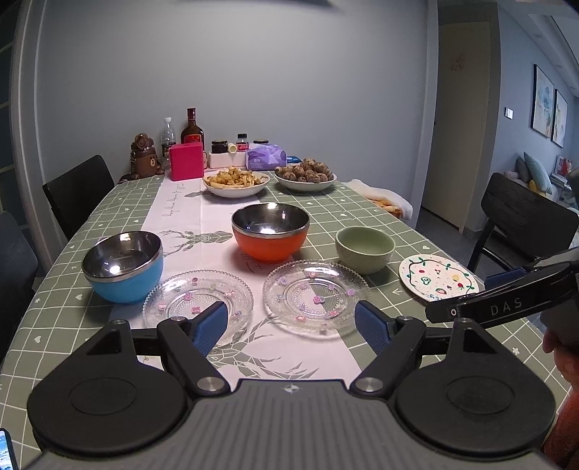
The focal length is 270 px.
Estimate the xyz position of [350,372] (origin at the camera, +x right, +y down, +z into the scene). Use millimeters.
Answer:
(65, 140, 262)

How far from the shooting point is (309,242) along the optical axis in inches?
20.32

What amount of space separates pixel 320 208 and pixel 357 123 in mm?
838

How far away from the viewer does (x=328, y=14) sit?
0.943 m

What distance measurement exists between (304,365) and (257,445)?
0.249 m

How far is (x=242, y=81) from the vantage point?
0.997 m

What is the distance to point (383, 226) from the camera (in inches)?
23.11

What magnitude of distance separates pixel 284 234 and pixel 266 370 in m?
0.196

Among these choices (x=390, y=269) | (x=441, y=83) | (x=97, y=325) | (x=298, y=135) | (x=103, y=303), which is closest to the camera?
(x=97, y=325)

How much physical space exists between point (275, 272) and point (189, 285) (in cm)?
13.4

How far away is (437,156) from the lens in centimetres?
240.7

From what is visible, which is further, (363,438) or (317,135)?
(317,135)

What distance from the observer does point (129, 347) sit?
70mm

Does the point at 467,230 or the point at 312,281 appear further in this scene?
the point at 467,230

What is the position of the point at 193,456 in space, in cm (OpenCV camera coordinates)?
(-1.8, 4.0, 3.6)

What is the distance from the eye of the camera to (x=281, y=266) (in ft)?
1.343

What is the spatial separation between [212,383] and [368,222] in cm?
58.7

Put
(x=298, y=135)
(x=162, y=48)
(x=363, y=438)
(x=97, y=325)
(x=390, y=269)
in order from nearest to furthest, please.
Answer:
(x=363, y=438) → (x=97, y=325) → (x=390, y=269) → (x=162, y=48) → (x=298, y=135)

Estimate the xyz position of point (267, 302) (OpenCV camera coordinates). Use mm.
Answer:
(-31, 80, 351)

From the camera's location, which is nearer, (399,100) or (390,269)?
(390,269)

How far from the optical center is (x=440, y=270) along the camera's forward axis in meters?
0.428

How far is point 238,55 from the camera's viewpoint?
3.067 feet

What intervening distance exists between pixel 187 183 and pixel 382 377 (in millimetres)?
889
